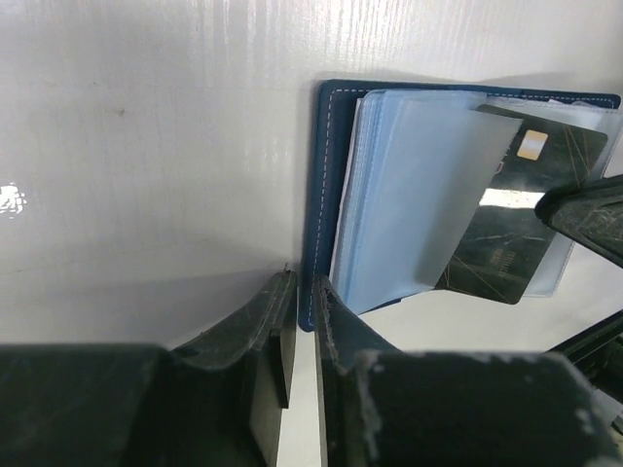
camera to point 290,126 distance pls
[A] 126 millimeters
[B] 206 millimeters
[A] 126 millimeters
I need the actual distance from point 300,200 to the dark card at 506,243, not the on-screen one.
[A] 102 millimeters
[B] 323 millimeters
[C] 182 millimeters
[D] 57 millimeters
[A] 102 millimeters
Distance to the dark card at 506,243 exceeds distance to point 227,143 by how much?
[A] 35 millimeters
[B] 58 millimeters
[B] 58 millimeters
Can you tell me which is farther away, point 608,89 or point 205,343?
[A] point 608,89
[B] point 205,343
[A] point 608,89
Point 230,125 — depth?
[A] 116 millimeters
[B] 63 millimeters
[A] 116 millimeters
